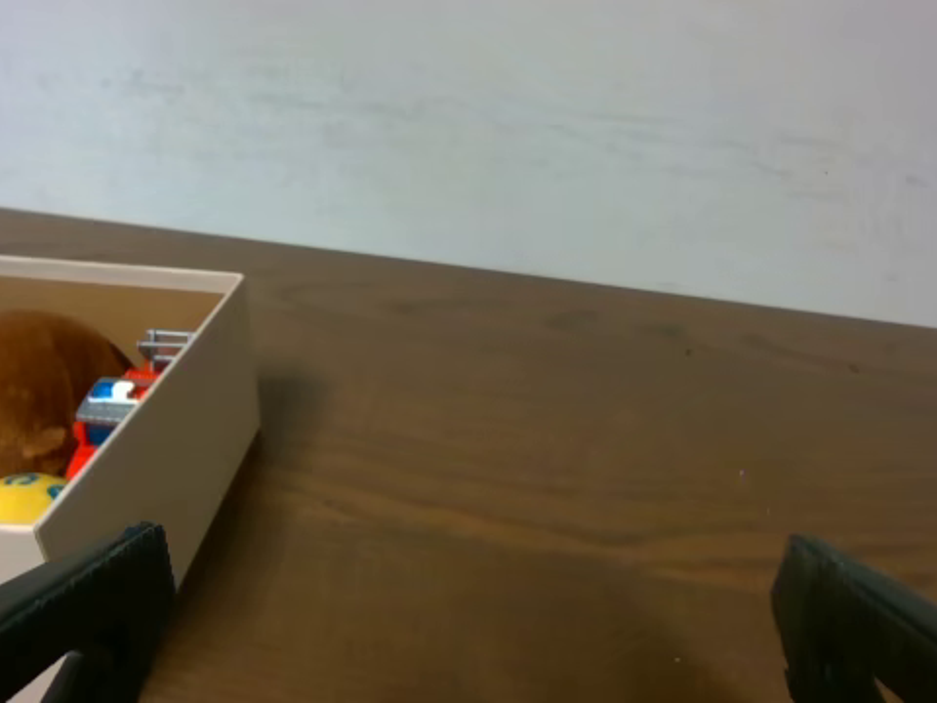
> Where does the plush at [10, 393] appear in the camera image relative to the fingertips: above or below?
Above
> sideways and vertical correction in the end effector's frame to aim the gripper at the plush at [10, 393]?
Left 20.2 centimetres and down 6.3 centimetres
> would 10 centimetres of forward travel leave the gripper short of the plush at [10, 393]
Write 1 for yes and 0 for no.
1
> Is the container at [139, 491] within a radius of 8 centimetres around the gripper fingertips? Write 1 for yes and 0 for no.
0
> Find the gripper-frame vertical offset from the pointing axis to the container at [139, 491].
Down 7.5 centimetres
